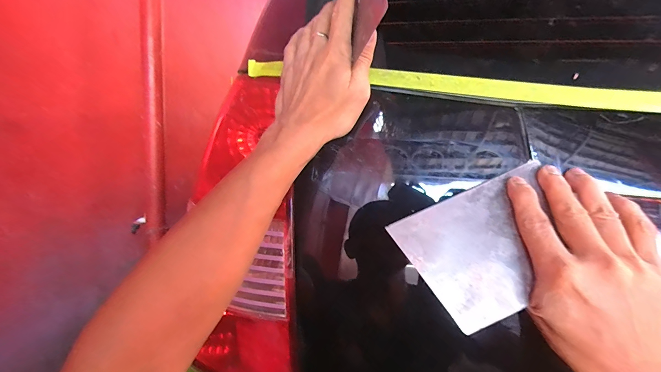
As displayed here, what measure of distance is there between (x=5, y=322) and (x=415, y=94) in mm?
1468

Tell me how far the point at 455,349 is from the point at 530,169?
0.40 meters

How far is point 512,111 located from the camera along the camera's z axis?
0.928 ft

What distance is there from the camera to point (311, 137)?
0.912 feet

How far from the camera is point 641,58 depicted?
26.9 centimetres

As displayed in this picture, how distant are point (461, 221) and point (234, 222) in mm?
188

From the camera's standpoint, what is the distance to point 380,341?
531 mm

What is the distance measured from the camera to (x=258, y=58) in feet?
1.26

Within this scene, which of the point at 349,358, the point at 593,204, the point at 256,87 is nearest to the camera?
the point at 593,204

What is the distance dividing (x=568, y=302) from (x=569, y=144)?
13.8 centimetres

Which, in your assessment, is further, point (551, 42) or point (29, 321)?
point (29, 321)

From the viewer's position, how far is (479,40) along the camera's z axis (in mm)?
307

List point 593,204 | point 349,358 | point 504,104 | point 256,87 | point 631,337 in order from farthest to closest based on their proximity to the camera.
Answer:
point 349,358
point 256,87
point 504,104
point 593,204
point 631,337

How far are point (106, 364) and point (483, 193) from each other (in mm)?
306

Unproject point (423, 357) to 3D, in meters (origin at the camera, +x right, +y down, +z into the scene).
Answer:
(0.159, 0.294, 0.532)

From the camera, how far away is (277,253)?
0.33m

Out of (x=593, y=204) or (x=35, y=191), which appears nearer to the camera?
(x=593, y=204)

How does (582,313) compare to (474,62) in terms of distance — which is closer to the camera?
(582,313)

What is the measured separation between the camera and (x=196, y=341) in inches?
9.13

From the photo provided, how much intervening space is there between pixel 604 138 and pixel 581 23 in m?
0.11

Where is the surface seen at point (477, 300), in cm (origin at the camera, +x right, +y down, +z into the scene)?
(11.4, 8.8, 24.0)

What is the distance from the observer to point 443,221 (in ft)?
0.87

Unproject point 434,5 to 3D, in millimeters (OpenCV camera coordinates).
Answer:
(109, -190, 326)
